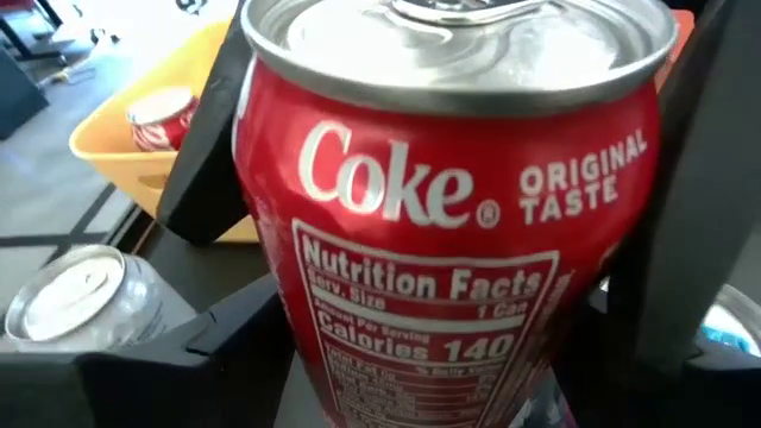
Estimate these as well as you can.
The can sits 64 mm from the gripper's fingertips.
